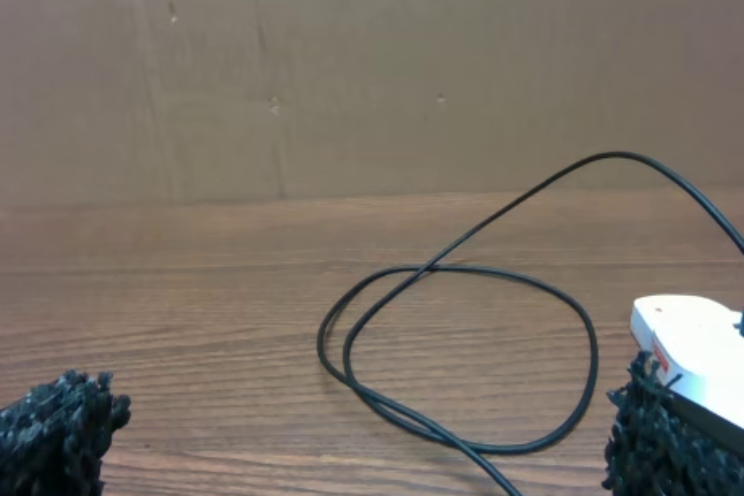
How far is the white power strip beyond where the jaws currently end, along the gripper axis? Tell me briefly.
The white power strip: 139 millimeters.

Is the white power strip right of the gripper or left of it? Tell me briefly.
Right!

